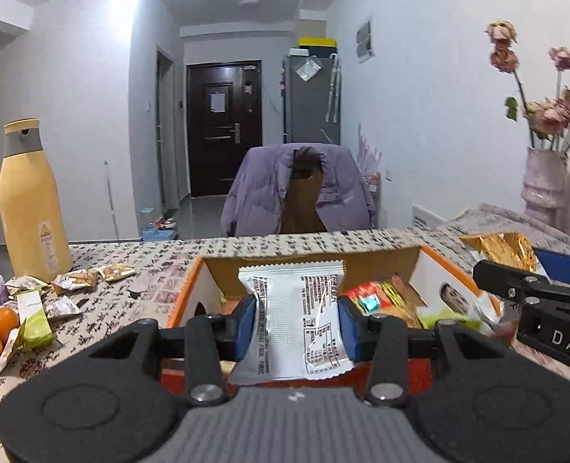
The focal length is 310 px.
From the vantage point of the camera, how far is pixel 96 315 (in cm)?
38.0

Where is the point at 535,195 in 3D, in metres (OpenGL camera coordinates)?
(0.635, 0.088, -0.590)

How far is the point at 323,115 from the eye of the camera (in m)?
2.941

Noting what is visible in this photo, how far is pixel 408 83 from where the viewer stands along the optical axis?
1503mm

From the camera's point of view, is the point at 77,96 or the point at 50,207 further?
the point at 77,96

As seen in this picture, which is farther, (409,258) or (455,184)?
(455,184)

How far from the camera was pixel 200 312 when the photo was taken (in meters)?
0.334

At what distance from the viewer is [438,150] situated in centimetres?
131.2

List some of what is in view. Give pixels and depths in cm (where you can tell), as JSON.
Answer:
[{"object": "white snack packet", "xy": [296, 315], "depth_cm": 14.7}, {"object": "purple jacket", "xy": [264, 189], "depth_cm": 119.6}, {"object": "tall yellow bottle", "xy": [31, 199]}]

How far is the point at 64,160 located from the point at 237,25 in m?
3.084

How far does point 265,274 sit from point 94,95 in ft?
9.556

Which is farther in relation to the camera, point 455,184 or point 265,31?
point 265,31

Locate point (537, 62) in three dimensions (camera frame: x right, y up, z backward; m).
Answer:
(0.769, 0.518, -0.597)

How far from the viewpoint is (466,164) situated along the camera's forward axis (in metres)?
1.102

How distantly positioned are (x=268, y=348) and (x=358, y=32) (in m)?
2.677

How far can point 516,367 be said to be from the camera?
0.055 meters

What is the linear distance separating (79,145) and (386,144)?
259.5cm

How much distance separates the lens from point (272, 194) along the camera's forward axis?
1195mm
